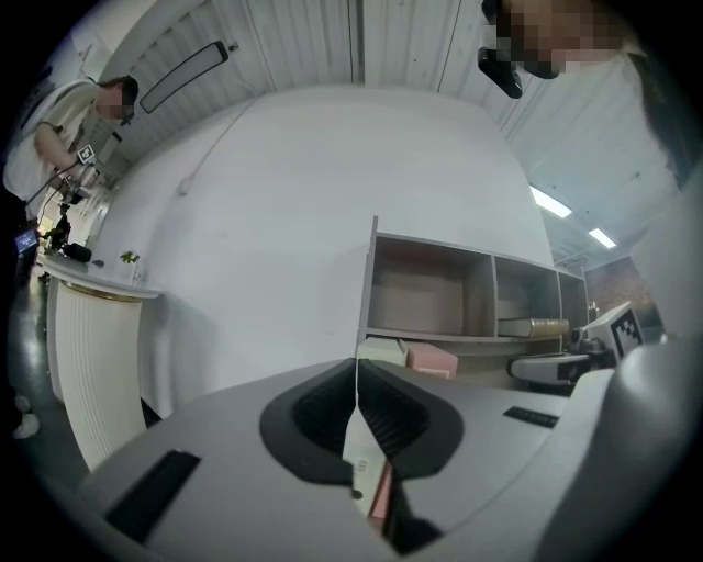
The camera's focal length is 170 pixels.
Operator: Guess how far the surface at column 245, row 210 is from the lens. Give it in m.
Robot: around 0.559 metres
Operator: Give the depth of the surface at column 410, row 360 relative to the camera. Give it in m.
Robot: around 0.199 metres
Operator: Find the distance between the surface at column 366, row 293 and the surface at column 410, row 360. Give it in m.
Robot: around 0.165 metres
